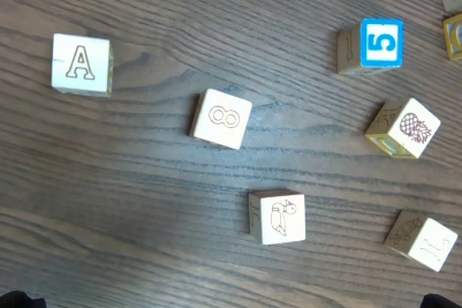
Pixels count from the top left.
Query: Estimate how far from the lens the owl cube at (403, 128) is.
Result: That's 250 millimetres.
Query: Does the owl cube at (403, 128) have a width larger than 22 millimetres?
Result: yes
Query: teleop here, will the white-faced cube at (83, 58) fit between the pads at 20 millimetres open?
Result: no
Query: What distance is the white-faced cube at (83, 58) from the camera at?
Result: That's 208 millimetres.
